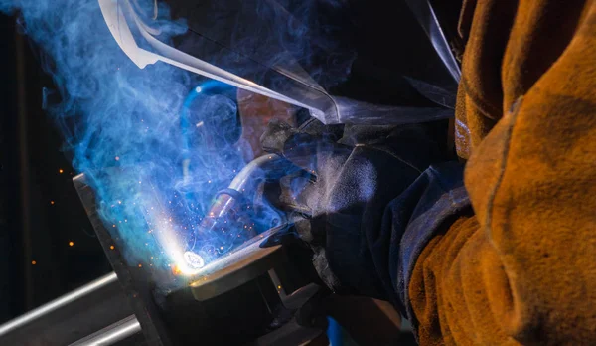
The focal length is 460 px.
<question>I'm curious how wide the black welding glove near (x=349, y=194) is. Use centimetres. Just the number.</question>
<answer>16.3</answer>
